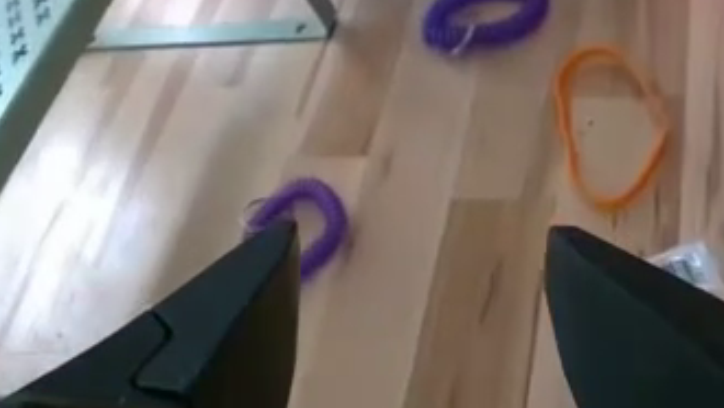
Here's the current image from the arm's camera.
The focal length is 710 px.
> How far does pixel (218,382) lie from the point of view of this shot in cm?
6.9
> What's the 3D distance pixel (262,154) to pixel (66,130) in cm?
15.6
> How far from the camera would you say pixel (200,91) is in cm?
40.2
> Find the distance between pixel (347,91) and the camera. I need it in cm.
35.4
